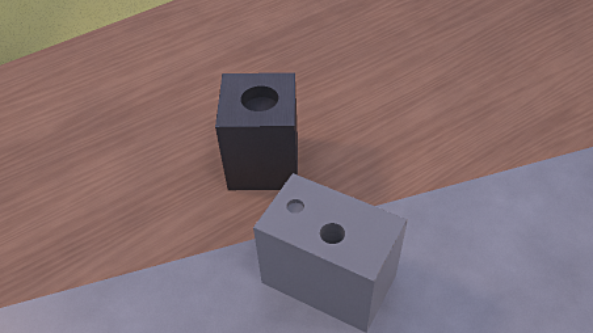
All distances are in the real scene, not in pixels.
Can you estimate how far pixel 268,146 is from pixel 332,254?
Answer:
Approx. 13 centimetres
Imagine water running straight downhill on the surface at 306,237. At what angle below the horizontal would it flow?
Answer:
Approx. 0°
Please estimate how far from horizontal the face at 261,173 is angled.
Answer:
Approx. 90°
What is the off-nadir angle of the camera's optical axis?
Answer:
Approx. 42°
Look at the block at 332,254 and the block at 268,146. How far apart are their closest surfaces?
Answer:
Approx. 5 centimetres
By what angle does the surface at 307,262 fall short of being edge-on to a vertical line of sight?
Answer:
Approx. 0°
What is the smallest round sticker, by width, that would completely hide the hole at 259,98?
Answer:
Approx. 3 centimetres
